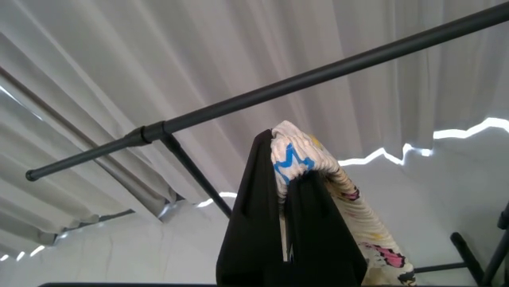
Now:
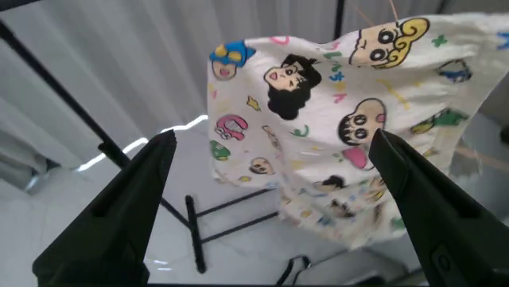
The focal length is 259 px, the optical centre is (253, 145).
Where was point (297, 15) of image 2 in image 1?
[447, 67]
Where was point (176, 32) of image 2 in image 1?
[303, 90]
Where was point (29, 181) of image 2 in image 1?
[162, 209]
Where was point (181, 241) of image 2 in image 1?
out of view
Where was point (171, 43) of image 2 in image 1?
[296, 101]
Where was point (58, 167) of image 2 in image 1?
[183, 200]
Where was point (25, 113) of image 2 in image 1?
[167, 158]
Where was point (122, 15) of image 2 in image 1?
[254, 78]
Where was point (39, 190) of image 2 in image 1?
[168, 219]
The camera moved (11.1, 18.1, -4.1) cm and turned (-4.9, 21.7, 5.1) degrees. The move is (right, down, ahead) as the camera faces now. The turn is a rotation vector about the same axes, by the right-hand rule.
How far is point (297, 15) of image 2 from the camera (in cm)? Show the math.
Same point in image 1: (447, 67)
Lens distortion: small
With the camera's turn undone = (447, 67) rotated by (4.9, -21.7, -5.1) degrees = (319, 47)
Disparity in y = 47 - 15 = 32 px
Pixels from centre = 47 - 145 = -98 px
Depth = (focal length · move down - pixels from centre · move ahead) / disparity = (259 · 18.1 - (-98) · (-4.1)) / 32 = (4687.9 - 401.8) / 32 = 4286.1 / 32 = 133.9 cm
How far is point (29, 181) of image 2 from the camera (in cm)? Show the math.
Same point in image 1: (162, 209)
Lens distortion: small
With the camera's turn undone = (162, 209) rotated by (4.9, -21.7, -5.1) degrees = (39, 213)
Disparity in y = 213 - 181 = 32 px
Pixels from centre = 213 - 145 = 68 px
Depth = (focal length · move down - pixels from centre · move ahead) / disparity = (259 · 18.1 - 68 · (-4.1)) / 32 = (4687.9 - (-278.8)) / 32 = 4966.7 / 32 = 155.2 cm
